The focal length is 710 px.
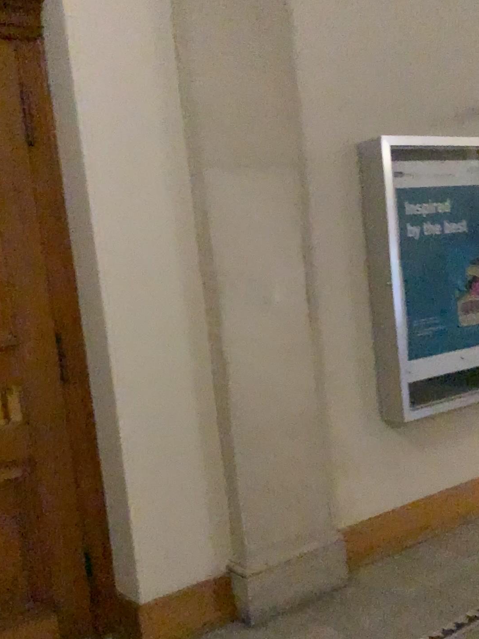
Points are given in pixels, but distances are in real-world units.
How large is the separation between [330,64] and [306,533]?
92.7 inches

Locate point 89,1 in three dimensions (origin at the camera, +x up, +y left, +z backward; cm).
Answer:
(129, 61, -293)

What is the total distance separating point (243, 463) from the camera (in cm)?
321

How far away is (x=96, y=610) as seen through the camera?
10.4 feet

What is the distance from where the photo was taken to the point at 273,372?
3.32 m

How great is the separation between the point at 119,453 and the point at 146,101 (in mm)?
1509

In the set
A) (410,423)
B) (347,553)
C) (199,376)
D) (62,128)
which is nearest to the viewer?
(62,128)

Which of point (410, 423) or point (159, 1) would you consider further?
point (410, 423)

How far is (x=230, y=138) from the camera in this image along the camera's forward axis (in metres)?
3.18

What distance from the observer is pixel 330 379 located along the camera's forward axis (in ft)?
12.1

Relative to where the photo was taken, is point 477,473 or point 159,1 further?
point 477,473

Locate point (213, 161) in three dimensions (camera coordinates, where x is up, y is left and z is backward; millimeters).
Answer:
(688, 116, -3139)

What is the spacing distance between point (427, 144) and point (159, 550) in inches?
102

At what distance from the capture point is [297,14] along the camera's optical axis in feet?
11.7

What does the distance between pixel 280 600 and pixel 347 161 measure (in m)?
2.21

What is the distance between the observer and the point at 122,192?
119 inches

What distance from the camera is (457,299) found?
4.14 m

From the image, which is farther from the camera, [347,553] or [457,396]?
[457,396]

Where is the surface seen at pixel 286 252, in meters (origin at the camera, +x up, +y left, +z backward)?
(0.32, -0.22, -3.38)

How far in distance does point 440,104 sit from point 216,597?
296 cm

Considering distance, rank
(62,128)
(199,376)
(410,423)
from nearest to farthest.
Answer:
(62,128)
(199,376)
(410,423)

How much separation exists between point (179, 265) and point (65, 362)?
2.18 feet

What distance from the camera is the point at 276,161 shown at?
11.0 feet
